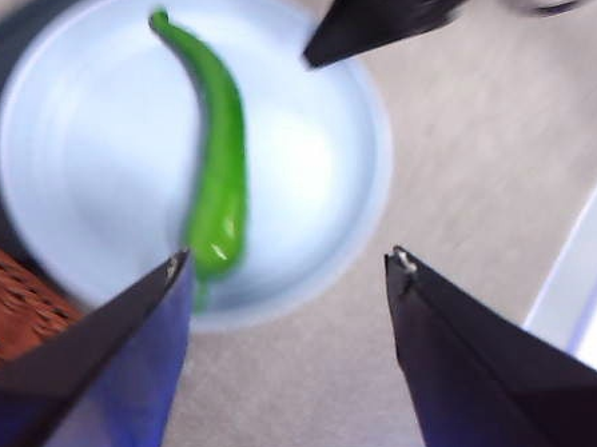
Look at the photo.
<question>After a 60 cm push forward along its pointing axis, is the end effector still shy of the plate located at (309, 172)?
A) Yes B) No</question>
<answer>B</answer>
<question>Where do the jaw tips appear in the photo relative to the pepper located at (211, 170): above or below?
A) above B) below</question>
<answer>B</answer>
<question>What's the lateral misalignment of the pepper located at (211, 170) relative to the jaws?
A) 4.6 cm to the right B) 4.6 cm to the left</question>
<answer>B</answer>
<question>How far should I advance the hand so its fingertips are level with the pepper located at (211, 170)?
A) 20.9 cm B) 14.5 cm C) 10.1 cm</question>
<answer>A</answer>
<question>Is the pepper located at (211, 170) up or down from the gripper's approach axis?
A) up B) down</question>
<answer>B</answer>
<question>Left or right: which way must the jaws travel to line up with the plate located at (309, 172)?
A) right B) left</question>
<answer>A</answer>
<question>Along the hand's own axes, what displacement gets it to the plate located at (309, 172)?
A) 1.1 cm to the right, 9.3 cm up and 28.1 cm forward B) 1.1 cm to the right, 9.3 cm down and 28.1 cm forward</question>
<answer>B</answer>
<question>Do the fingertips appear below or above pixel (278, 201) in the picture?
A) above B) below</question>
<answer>B</answer>
